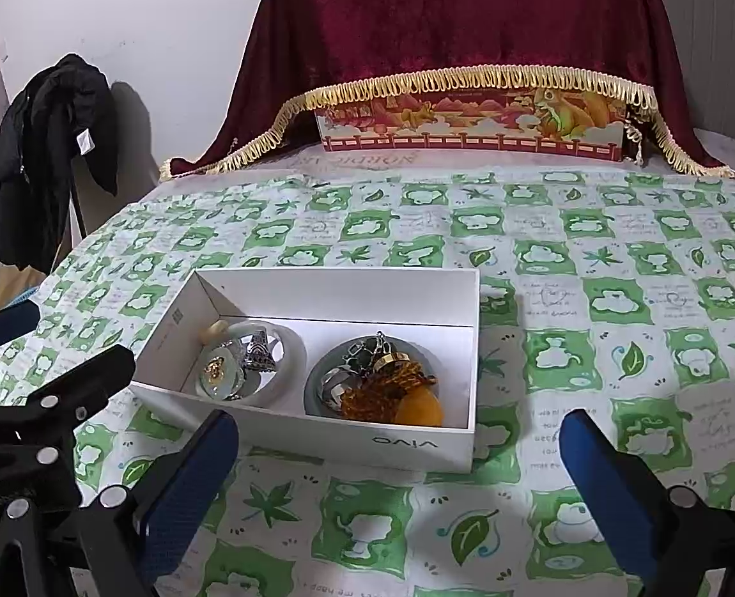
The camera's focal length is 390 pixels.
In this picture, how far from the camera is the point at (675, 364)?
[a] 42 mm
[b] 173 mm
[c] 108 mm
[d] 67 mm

b

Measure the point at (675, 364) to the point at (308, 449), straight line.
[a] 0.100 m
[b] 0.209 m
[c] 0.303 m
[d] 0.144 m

b

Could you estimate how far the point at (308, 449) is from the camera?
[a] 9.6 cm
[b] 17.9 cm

b

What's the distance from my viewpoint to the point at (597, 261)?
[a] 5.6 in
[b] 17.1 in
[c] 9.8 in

c

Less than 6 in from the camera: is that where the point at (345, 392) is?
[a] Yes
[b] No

b

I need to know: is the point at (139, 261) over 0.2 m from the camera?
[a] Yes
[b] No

a

